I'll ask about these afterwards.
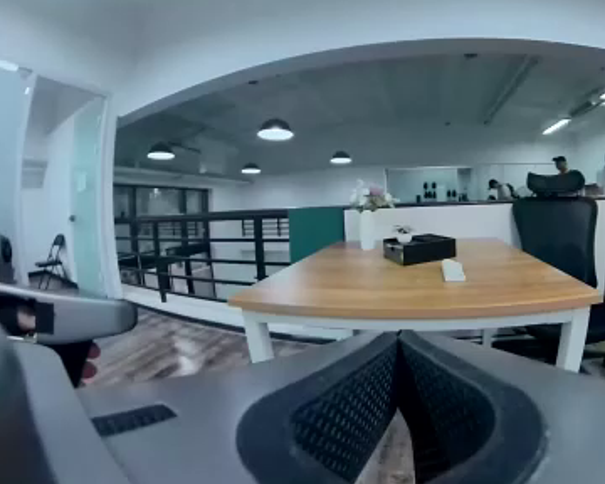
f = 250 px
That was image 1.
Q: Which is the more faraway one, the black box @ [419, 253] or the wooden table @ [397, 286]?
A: the black box
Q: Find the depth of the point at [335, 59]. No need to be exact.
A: 1669 millimeters
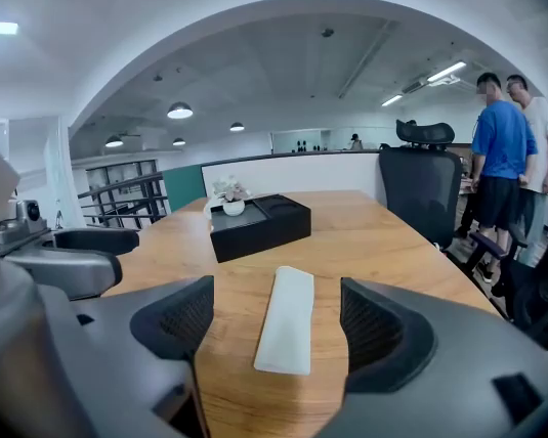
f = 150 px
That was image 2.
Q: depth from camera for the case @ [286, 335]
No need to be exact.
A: 172 millimeters
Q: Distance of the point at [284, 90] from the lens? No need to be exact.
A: 4058 millimeters
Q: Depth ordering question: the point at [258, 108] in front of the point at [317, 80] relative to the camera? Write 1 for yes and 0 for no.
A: 0
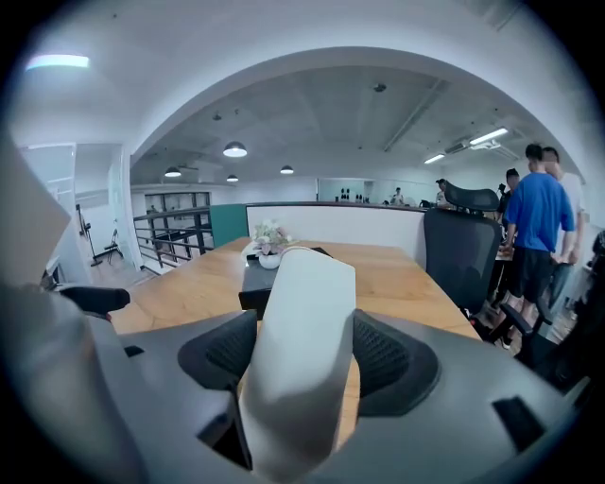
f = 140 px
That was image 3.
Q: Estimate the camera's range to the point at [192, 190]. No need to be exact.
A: 5047 millimeters
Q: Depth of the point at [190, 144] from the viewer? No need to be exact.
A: 3408 millimeters
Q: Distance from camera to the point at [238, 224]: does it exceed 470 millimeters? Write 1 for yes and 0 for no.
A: 1
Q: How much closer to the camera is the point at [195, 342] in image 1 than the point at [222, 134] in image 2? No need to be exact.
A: 3032 millimeters
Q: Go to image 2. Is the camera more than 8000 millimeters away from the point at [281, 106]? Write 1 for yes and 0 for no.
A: 0
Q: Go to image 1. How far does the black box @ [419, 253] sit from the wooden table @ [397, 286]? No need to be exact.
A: 271 millimeters
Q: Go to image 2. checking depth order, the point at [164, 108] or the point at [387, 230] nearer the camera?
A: the point at [387, 230]
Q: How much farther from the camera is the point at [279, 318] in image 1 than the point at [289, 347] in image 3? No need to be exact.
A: 641 millimeters
